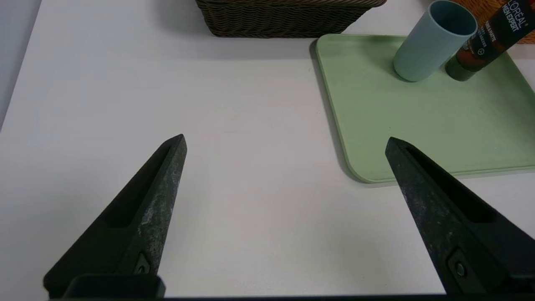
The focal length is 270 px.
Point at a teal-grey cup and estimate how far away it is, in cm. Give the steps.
Location: (430, 42)
Edge pixels: (415, 24), (449, 58)
Span in the image = √((449 - 415)² + (58 - 24)²) = 48 px
Actual span ≈ 6.9 cm
Distance = focal length × actual span / span in the image = 270 × 6.9 / 48 = 38.8 cm
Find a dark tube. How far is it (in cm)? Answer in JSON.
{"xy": [485, 42], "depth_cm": 41.4}
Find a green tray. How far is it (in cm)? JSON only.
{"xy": [418, 125], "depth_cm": 41.2}
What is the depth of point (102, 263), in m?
0.064
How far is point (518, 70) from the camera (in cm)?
48.7
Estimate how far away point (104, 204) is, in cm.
30.3
